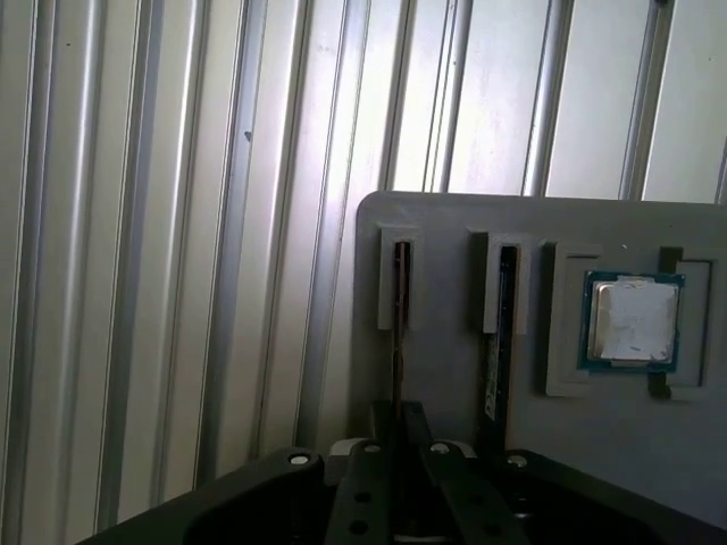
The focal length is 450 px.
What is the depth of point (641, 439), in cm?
18.0
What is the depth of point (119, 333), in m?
0.183
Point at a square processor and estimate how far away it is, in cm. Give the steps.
Location: (629, 332)
Endpoints: (582, 319), (677, 325)
Size in pixels = sqrt((677 - 582)^2 + (325 - 319)^2) = 95 px
Physical size: about 3.6 cm
Distance from the camera = focal length * physical size / size in pixels = 450 * 3.6 / 95 = 17.1 cm
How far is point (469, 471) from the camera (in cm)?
10.0
